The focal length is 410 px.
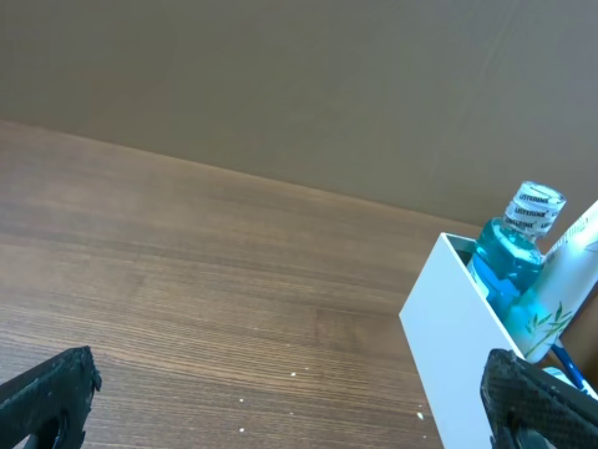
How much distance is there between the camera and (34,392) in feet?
0.238

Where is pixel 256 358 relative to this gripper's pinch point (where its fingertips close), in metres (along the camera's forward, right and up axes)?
(0.227, -0.031, -0.073)

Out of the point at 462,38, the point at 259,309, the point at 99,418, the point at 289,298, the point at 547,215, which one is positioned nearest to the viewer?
the point at 99,418

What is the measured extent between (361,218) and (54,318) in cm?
40.8

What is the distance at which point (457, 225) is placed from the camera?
2.176 ft

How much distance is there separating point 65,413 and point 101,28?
0.561 m

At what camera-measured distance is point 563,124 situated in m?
0.600

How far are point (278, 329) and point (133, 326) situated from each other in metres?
0.120

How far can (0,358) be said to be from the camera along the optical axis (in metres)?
0.264

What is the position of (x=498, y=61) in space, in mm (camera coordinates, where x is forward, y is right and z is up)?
(551, 271, 220)

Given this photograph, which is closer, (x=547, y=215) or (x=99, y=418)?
(x=99, y=418)

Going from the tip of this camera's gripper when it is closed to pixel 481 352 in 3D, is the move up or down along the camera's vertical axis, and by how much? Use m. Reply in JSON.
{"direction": "down", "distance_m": 0.054}

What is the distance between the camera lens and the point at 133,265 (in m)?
0.379

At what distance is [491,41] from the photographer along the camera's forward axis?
0.537m

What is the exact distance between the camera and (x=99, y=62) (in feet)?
1.754

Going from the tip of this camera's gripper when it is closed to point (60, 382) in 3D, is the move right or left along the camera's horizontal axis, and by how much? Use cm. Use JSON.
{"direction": "left", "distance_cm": 4.5}

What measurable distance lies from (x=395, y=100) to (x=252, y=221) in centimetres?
26.9

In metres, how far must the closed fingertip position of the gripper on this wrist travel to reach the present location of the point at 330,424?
0.224

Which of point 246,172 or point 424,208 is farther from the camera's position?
point 424,208

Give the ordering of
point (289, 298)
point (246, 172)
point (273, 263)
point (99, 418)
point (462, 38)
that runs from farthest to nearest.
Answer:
point (246, 172) → point (462, 38) → point (273, 263) → point (289, 298) → point (99, 418)

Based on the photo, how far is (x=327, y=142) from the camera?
1.977ft

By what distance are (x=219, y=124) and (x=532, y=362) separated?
47.2 centimetres

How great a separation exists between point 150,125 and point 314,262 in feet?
1.055

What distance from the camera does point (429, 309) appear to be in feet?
1.188

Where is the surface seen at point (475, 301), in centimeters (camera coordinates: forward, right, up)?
(29.7, 12.9, -5.6)

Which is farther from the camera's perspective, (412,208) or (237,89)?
(412,208)

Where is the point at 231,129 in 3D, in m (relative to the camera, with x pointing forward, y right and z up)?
(0.588, -0.099, 0.139)
